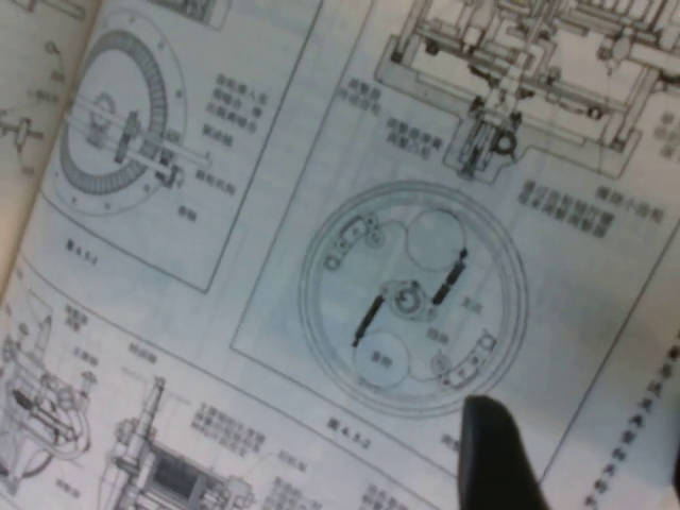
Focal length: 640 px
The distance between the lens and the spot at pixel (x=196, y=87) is 15.1 centimetres.
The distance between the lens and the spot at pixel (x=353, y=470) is 14.5 centimetres.
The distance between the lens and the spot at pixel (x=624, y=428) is 13.1 centimetres.
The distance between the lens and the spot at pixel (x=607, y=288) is 13.1 centimetres.
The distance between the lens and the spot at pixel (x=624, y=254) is 13.0 centimetres.
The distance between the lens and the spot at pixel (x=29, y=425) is 16.9 centimetres.
